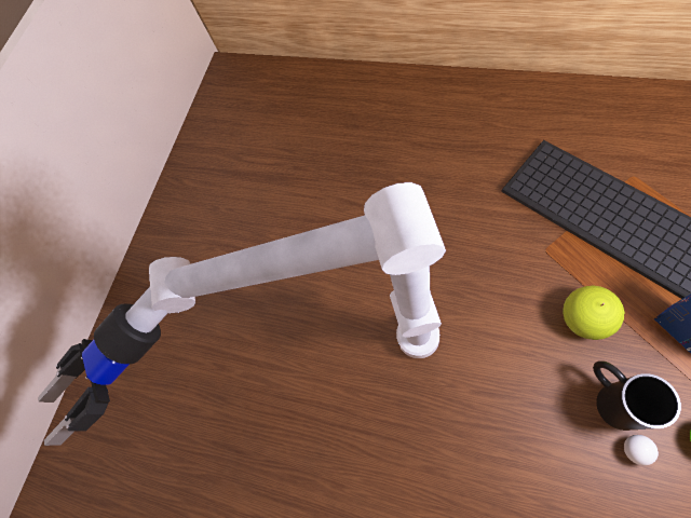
Looking at this photo, what's the depth of the ball seen at (640, 450), in centimeters?
=> About 61.8 cm.
Work out how far point (99, 245) is from the camera's viewpoint. Measure in centimeters.
=> About 86.3 cm.
Taking point (70, 413) as the reference, how far behind it is point (89, 249) in depth, in centimeters?
=> About 23.8 cm.
Is the gap between the camera and the mug seen at (639, 397) smaller than 30 cm? Reply YES or NO.
=> NO.
depth of point (519, 200)
Measure in centimeters.
=> About 81.4 cm.
what is distance of point (63, 435) to the camera
Measure in centimeters.
=> About 62.0 cm.
